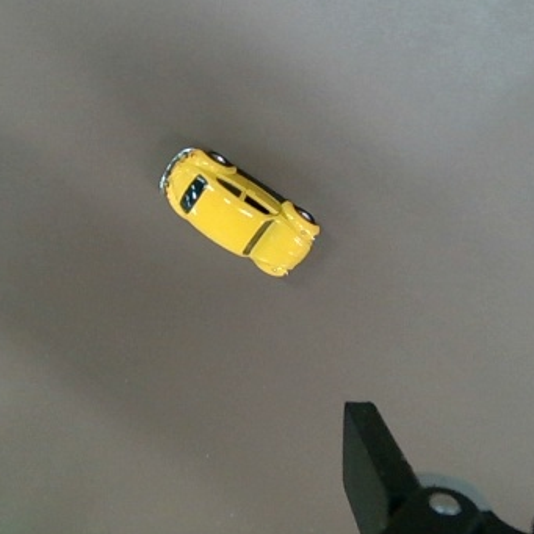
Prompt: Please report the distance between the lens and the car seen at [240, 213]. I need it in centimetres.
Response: roughly 38.3 cm

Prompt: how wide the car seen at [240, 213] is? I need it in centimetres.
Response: roughly 4.9 cm

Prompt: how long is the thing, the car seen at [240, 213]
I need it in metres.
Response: roughly 0.109 m

